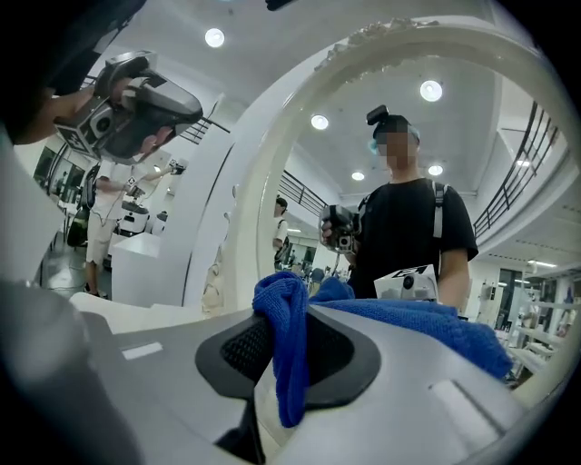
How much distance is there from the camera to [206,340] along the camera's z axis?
0.047 metres

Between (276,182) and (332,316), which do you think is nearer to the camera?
(332,316)

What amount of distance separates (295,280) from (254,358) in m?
0.060

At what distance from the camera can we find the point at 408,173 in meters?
0.437

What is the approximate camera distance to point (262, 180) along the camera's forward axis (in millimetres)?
247

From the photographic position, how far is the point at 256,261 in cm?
19.0

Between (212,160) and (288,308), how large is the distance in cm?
129.7

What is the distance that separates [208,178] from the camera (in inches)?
38.50

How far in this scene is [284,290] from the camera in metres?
0.090

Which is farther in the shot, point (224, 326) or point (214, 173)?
point (214, 173)

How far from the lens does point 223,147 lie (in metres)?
1.016

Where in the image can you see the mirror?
[409, 181]

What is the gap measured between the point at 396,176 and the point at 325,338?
26.29 inches

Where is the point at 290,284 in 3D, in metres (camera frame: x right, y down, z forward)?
(0.000, 0.035, 0.095)

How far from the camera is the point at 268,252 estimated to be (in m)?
0.212

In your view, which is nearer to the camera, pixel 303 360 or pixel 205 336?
pixel 205 336

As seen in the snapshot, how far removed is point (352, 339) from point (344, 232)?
0.351m

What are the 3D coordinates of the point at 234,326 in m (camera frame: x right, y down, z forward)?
(-0.031, 0.051, 0.065)
